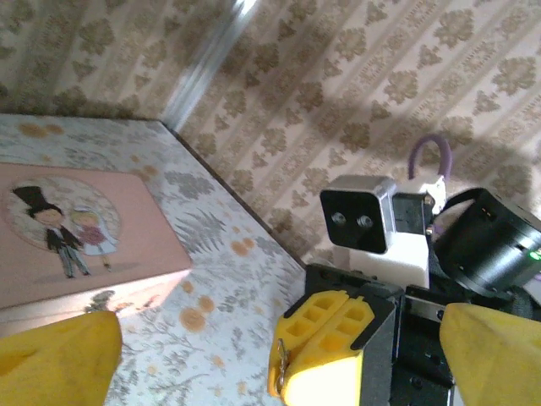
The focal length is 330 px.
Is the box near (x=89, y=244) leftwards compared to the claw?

Yes.

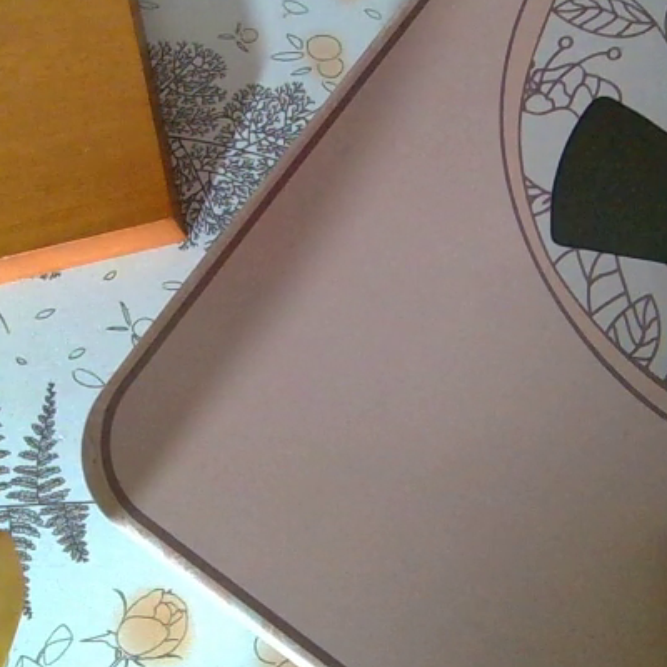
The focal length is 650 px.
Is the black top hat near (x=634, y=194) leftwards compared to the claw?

No.

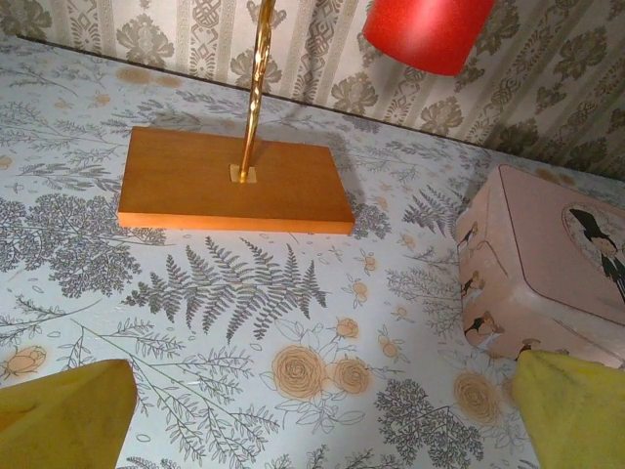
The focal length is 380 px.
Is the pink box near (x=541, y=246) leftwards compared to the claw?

No.

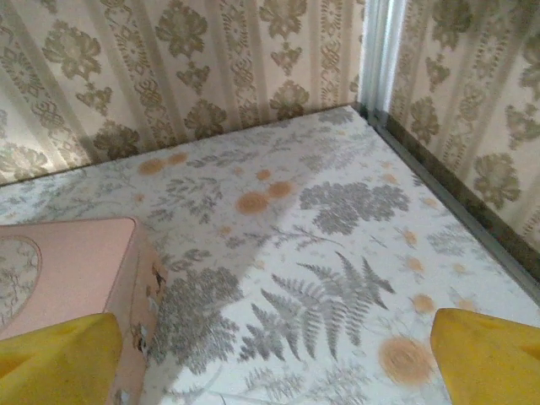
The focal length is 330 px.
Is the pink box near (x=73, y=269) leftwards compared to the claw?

Yes.

